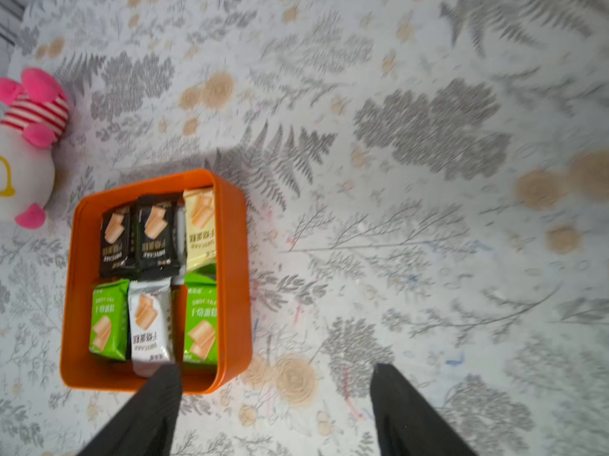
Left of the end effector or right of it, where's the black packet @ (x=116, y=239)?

left

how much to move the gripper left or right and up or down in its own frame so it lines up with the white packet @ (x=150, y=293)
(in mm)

left by 130 mm, down by 108 mm

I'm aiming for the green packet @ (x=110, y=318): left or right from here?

left

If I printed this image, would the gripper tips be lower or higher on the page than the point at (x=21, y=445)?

higher

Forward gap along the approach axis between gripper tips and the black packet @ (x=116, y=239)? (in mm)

215 mm

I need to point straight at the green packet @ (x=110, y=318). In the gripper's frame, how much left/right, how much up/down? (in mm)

left by 176 mm, down by 138 mm

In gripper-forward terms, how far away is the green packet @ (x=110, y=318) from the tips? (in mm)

162 mm

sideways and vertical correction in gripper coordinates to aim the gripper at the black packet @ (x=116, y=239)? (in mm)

left by 182 mm, down by 77 mm

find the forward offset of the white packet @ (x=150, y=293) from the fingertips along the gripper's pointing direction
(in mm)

165 mm

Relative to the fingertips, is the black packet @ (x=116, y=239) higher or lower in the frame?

higher

